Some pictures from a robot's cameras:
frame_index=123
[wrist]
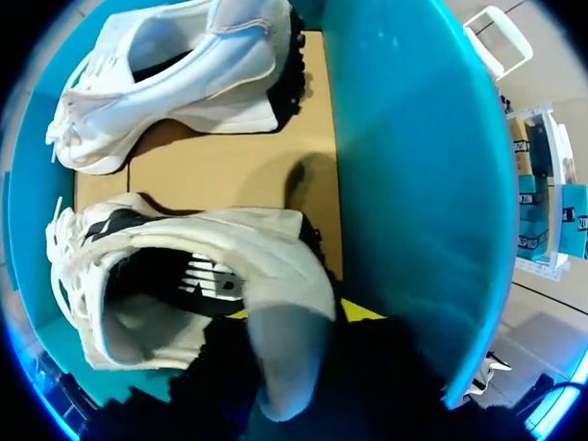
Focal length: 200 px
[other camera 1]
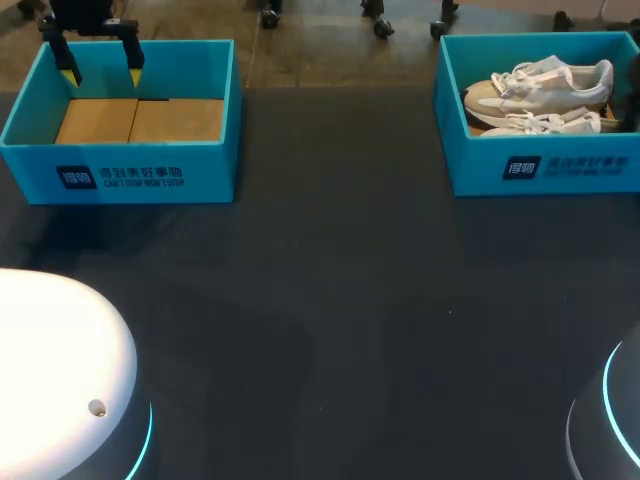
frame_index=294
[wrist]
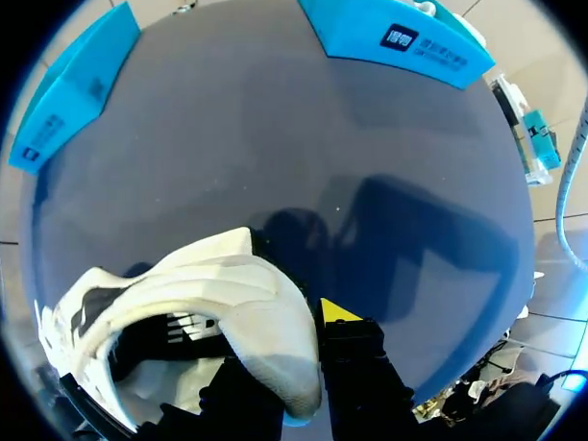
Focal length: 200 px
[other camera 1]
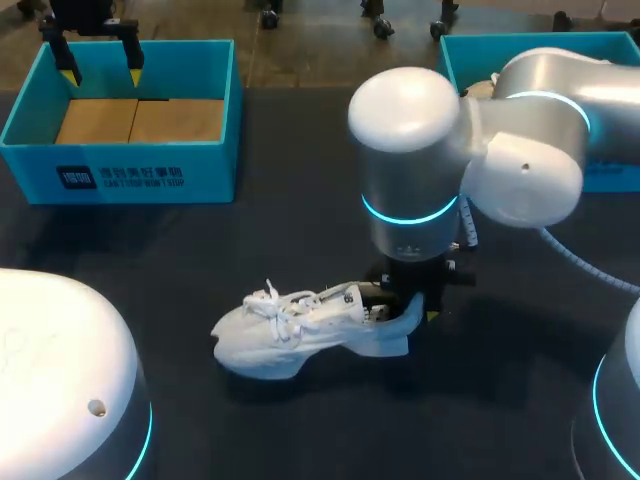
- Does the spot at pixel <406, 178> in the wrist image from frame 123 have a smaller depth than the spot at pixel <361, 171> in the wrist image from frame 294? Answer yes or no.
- yes
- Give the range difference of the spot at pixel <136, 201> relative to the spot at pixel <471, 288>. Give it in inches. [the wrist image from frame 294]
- about -1.5 in
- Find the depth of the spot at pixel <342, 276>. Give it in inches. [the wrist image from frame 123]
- about 6.4 in
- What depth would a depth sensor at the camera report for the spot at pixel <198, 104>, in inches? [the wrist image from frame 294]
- about 8.4 in
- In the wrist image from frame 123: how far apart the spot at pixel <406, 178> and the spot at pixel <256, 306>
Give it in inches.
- about 2.8 in
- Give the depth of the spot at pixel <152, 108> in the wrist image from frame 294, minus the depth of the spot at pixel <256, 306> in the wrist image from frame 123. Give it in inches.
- 5.5 in
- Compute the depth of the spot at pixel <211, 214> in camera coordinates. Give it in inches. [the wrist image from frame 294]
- about 8.1 in
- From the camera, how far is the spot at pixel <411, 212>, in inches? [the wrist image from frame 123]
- about 2.4 in
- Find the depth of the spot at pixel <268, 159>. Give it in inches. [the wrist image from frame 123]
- about 6.1 in
